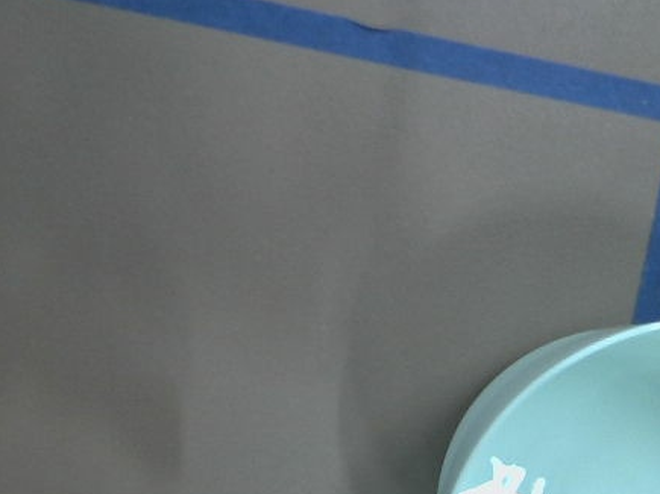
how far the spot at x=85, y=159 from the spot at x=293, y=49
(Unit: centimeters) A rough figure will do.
6 centimeters

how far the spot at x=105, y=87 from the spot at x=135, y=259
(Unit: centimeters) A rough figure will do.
5 centimeters

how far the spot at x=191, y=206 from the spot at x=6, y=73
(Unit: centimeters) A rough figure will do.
6 centimeters

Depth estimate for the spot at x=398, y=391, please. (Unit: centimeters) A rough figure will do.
20 centimeters

